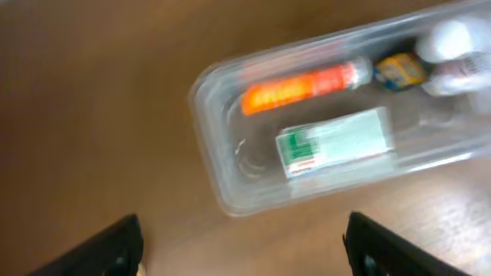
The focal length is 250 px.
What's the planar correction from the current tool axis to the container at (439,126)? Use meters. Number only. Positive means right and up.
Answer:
(+0.243, -0.051)
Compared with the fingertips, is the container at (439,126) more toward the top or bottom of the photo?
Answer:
top
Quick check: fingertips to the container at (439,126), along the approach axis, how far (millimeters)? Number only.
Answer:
216
